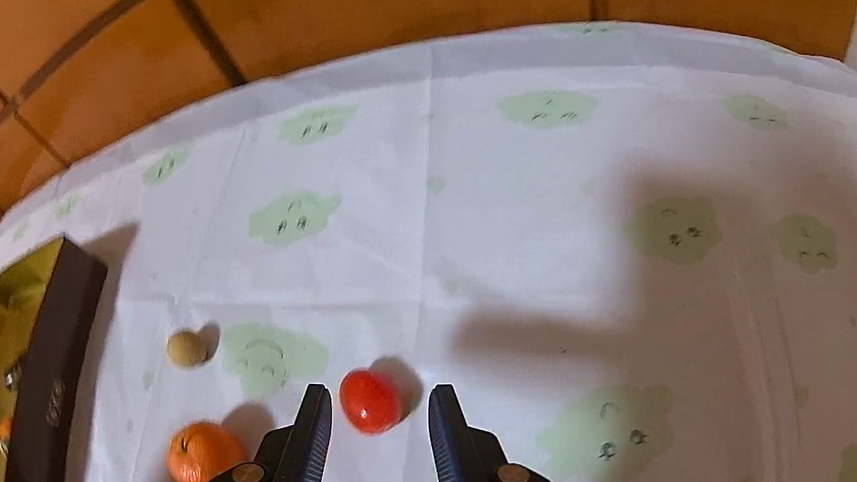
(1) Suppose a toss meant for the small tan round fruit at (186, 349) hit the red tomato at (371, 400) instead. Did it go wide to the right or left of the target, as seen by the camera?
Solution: right
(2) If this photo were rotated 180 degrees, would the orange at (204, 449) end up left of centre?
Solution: no
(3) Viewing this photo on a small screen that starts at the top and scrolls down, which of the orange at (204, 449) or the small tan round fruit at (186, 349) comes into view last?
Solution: the orange
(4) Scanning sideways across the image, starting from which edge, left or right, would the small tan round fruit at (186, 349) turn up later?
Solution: right
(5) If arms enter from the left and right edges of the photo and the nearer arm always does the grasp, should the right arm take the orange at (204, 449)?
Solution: no
